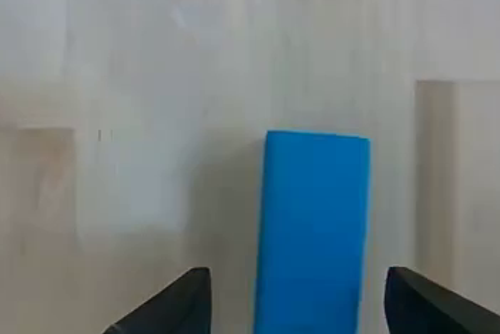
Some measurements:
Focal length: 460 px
Q1. Robot, is the blue block under 2 cm from your finger tips? Answer yes or no.
A1. yes

